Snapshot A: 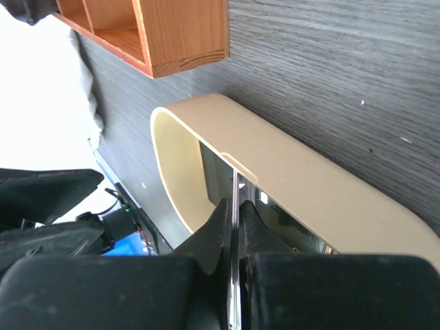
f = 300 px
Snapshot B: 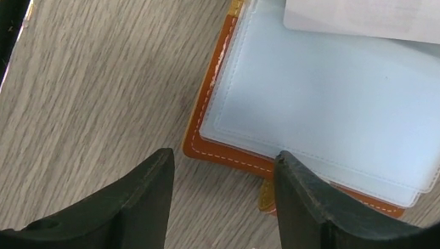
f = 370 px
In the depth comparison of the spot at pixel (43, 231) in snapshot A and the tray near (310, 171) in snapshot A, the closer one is the tray near (310, 171) in snapshot A.
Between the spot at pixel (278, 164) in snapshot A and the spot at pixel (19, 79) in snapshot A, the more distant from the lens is the spot at pixel (19, 79) in snapshot A.
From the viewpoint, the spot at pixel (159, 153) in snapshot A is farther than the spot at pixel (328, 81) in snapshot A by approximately 9.2 cm.
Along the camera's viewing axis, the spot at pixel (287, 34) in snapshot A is 13.2 cm out.
